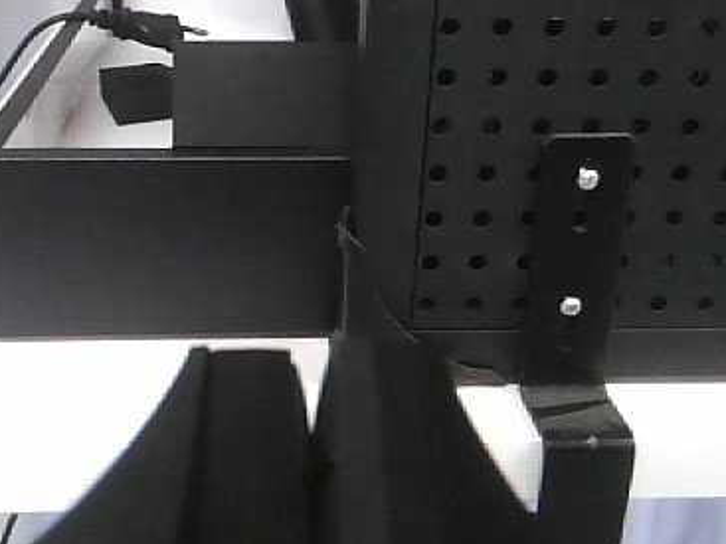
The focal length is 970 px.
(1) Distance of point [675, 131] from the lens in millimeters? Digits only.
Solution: 315
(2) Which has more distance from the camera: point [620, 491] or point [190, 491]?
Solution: point [620, 491]
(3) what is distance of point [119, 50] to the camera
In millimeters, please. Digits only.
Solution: 548
